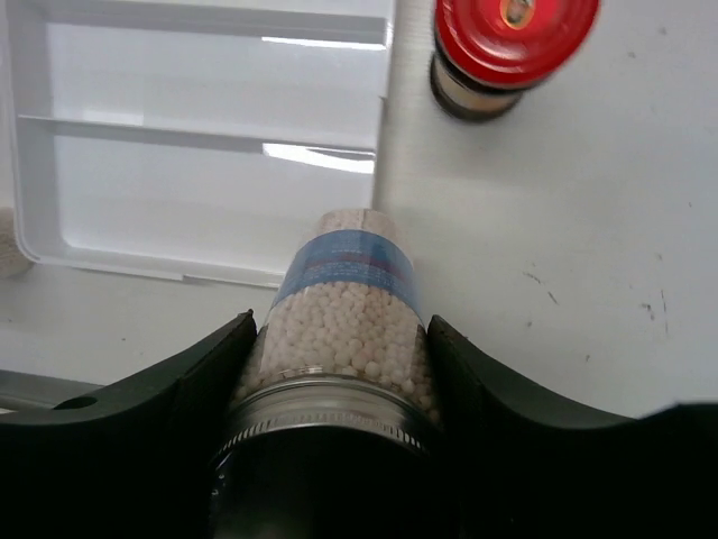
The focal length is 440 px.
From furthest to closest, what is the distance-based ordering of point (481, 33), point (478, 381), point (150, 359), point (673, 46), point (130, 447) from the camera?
point (150, 359), point (673, 46), point (481, 33), point (478, 381), point (130, 447)

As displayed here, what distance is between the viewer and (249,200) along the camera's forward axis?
1.110 feet

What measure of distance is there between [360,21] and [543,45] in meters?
0.168

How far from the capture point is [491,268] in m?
0.328

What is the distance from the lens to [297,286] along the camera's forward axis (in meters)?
0.140

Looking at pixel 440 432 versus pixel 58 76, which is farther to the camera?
pixel 58 76

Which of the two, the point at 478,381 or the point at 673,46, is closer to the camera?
the point at 478,381

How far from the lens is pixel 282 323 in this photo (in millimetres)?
124

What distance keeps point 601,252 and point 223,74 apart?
0.304 m

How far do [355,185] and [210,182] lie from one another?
0.113 metres

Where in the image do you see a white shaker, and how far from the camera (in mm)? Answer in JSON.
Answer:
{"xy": [349, 297], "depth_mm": 129}

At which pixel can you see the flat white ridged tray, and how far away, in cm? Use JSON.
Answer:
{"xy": [203, 135], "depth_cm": 33.2}

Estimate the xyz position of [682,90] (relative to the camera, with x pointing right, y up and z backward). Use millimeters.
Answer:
(214, 123, -288)

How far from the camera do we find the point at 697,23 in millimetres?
280

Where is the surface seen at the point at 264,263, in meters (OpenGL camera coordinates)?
(-0.075, 0.010, -0.348)

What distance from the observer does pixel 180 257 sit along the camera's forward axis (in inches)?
14.03

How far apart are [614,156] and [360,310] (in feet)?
0.877

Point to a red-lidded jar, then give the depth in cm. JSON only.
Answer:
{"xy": [511, 51], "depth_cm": 17.8}

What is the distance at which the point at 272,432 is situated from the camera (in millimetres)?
85

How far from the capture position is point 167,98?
329mm
